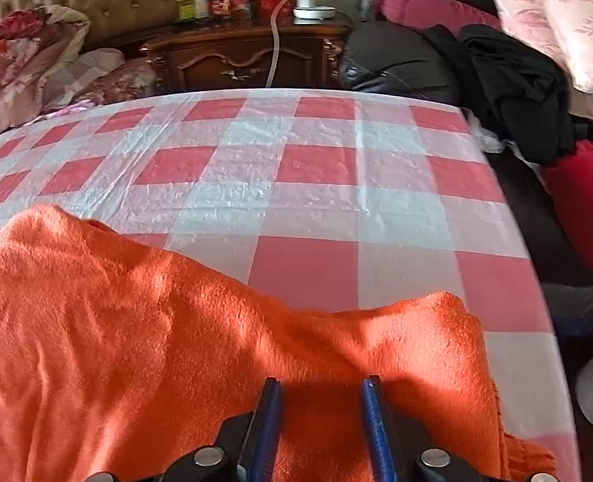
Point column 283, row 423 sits 10.5 centimetres from the camera.
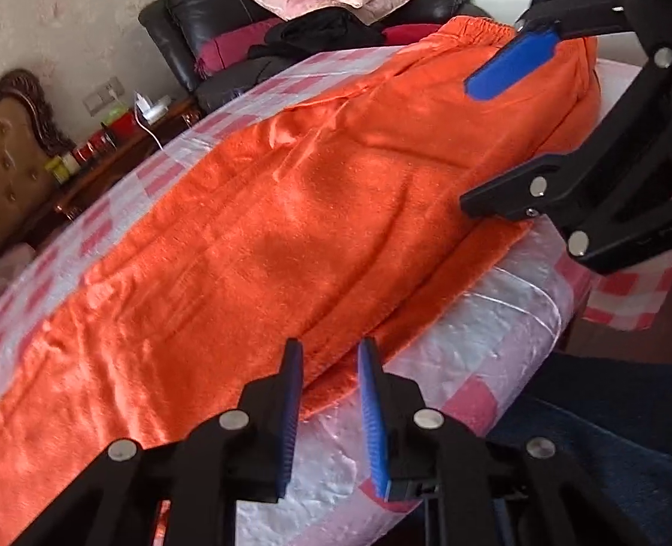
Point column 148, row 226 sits 26.4 centimetres from the camera.
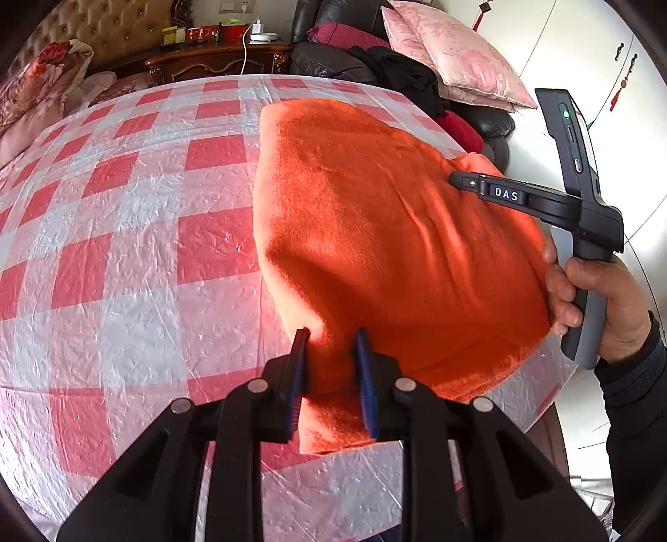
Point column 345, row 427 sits 9.6 centimetres from the camera.
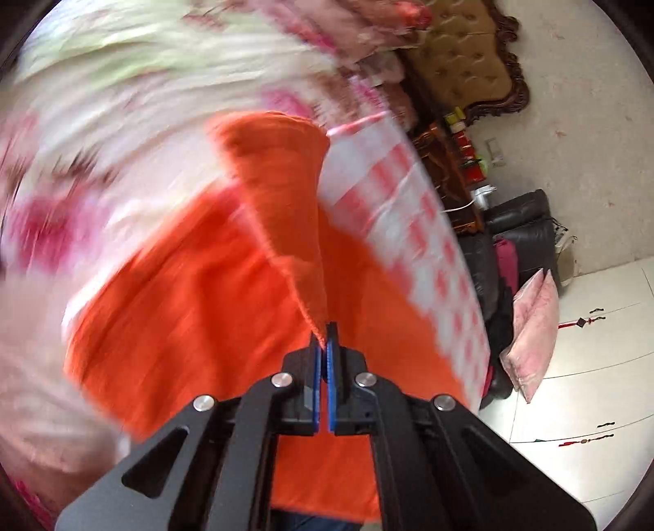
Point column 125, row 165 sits 23.0 centimetres from the camera.
